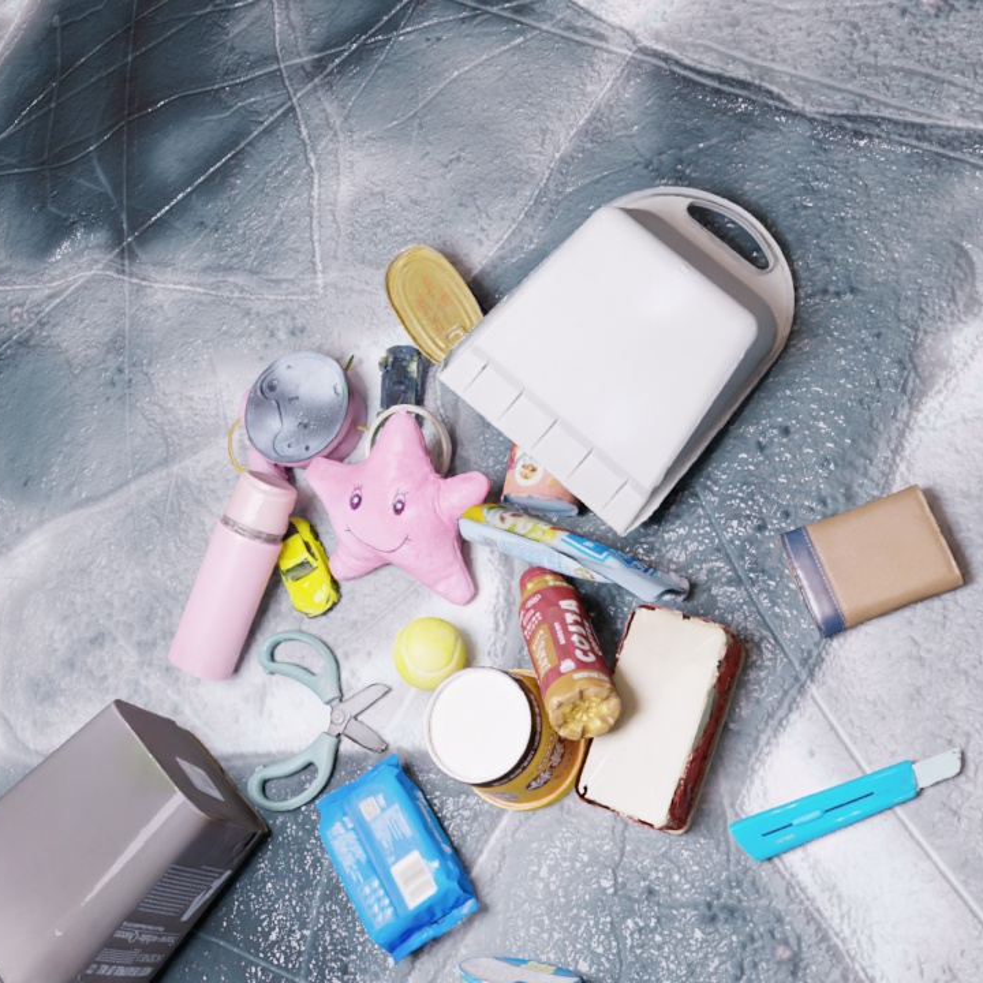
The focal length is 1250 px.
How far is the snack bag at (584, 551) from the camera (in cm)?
104.8
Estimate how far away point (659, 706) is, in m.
0.96
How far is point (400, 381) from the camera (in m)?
1.20
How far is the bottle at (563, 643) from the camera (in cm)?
102.4
